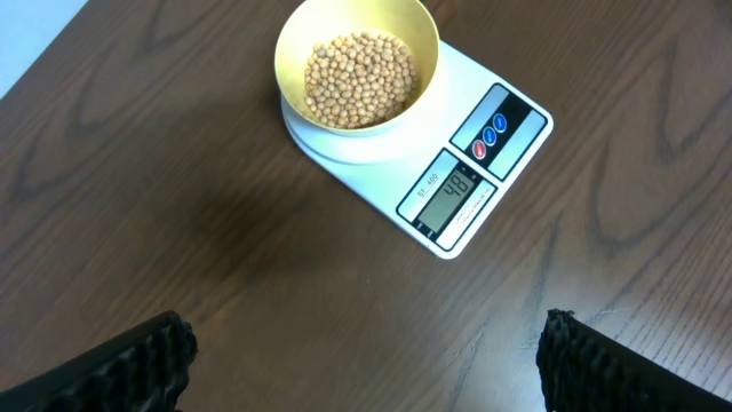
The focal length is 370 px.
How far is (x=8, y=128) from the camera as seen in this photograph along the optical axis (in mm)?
385

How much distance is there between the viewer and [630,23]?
1.092 ft

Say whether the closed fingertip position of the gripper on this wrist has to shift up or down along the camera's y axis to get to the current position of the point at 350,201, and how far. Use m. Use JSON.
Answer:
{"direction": "up", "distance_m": 0.037}

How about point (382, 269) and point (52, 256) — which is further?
point (52, 256)

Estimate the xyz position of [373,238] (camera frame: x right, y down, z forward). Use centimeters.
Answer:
(0.4, 2.8, 31.7)

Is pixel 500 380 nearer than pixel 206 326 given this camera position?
Yes

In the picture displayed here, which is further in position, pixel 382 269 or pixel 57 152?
pixel 57 152

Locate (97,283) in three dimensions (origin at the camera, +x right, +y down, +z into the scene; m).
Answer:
(-0.248, 0.071, 0.337)

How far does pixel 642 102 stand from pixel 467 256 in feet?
0.666

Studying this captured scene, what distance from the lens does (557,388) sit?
0.087m

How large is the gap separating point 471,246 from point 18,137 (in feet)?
1.529

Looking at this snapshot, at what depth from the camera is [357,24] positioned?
303 mm

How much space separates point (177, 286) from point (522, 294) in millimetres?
293

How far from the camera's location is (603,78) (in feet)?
1.066

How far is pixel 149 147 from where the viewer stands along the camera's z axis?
361 mm

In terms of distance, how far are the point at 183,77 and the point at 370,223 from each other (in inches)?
9.61

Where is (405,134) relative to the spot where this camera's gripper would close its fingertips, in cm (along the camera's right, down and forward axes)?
(3.0, -9.0, 19.6)

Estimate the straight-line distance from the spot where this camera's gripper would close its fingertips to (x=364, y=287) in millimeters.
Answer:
217

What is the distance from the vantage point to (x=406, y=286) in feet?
1.003

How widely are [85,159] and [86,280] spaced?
0.396 ft

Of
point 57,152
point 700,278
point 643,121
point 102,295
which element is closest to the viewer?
point 700,278

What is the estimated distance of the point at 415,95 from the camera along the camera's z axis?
11.47 inches

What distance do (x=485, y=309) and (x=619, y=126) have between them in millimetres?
194

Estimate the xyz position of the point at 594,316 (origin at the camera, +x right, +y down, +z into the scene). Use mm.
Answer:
(175, 85, 286)

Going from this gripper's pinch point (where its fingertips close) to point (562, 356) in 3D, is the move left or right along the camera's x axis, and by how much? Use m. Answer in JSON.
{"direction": "right", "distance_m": 0.046}

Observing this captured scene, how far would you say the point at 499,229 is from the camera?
30.7 centimetres

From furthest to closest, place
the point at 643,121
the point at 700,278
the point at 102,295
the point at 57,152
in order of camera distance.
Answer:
the point at 57,152, the point at 102,295, the point at 643,121, the point at 700,278
